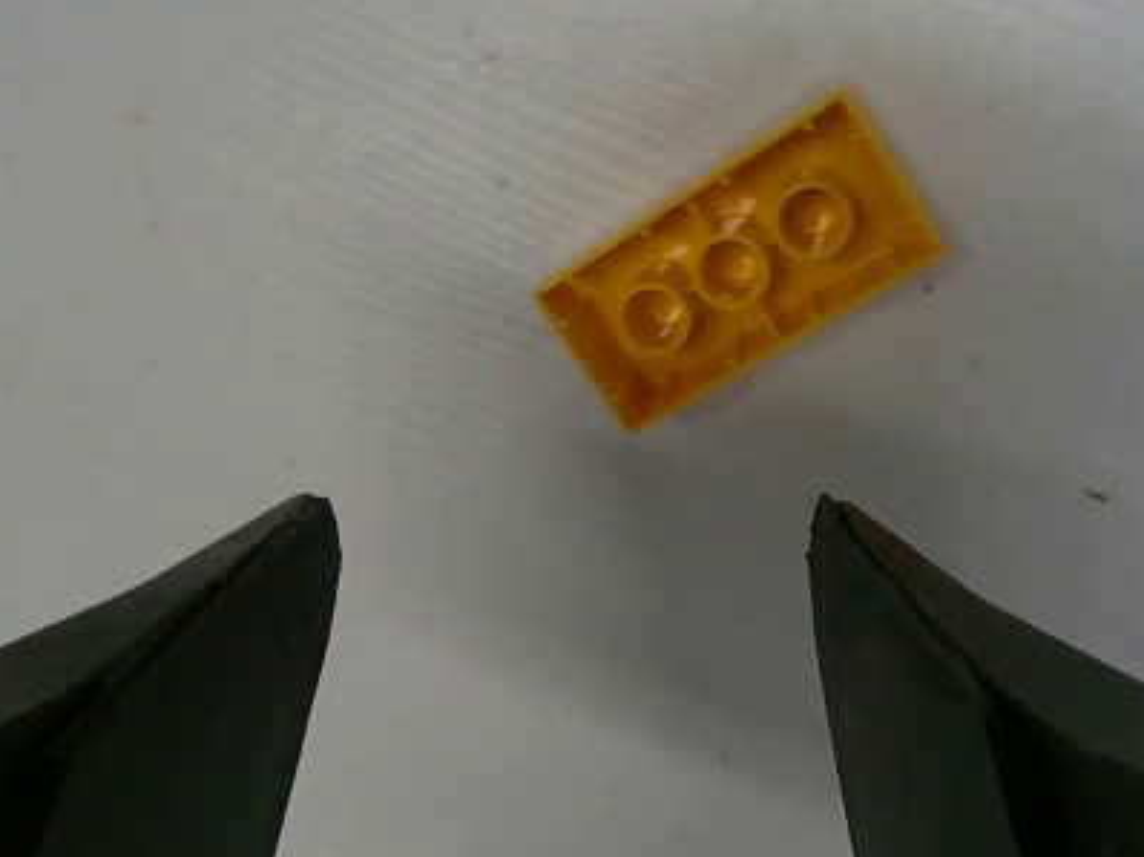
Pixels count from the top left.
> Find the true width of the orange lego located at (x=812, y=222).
Approx. 1.2 inches.
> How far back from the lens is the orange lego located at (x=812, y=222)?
Approx. 7.4 inches.
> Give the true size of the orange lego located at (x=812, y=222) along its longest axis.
Approx. 2.5 inches.
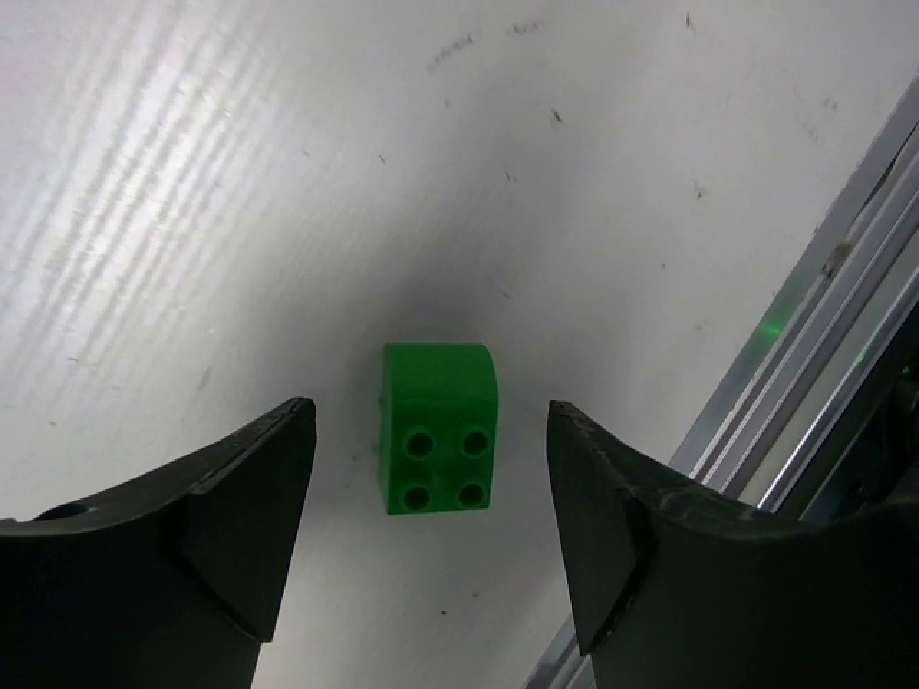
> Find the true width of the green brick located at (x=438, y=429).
Approx. 1.3 inches.
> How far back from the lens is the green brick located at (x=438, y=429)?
Approx. 6.2 inches.
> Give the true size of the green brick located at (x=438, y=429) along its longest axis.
Approx. 1.9 inches.
